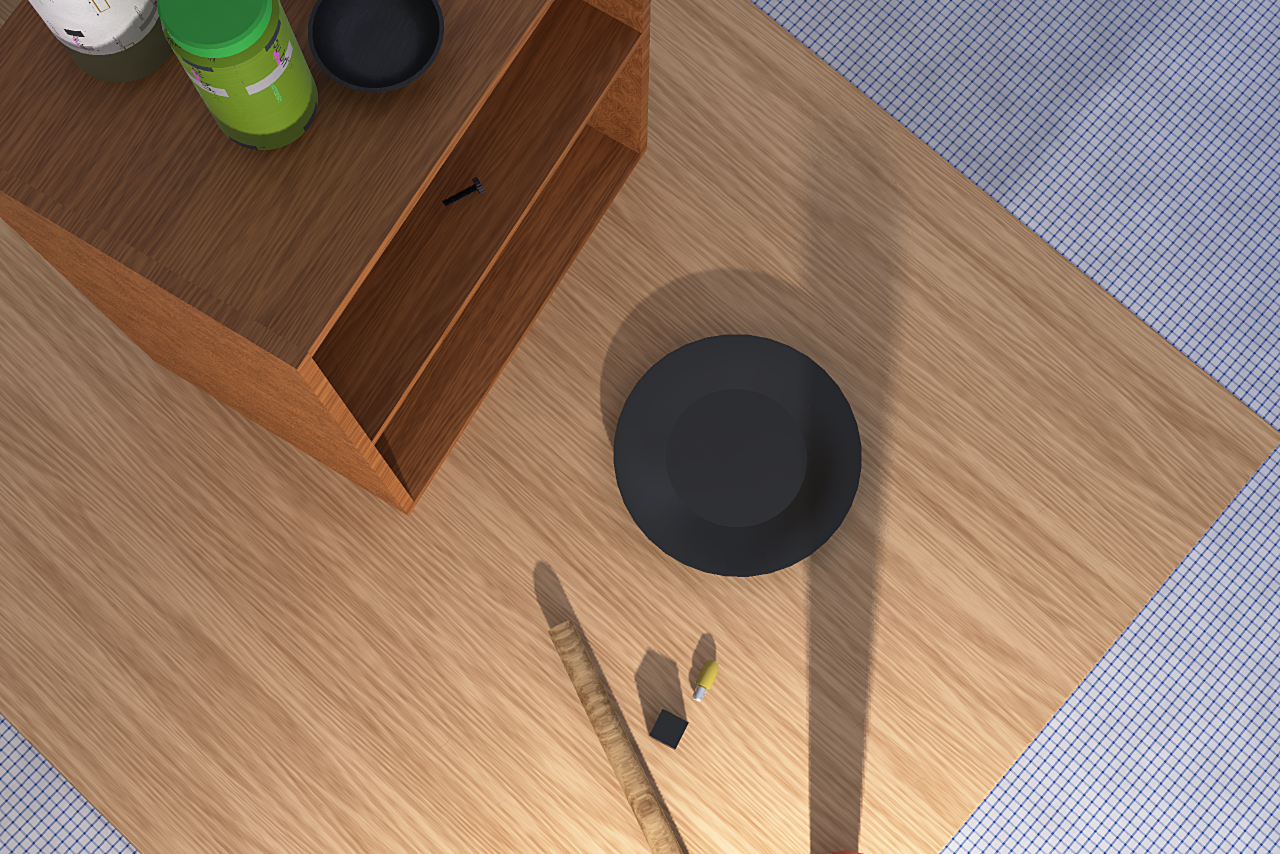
Which is nearer to us in this shot, the plate @ [737, 455] or the bowl @ [375, 41]?
The bowl.
Which is nearer to us in this shot, pixel [144, 827] or pixel [1170, 102]?
Pixel [144, 827].
Estimate the distance from the camera to the cube @ [668, 729]. Report lengths in metres.
1.46 m.
The plug @ [705, 679] — depth? Report lengths in metres.
1.49 m.
How much distance separates the camera from pixel [553, 276]? Report lengths in metres.
1.58 m.
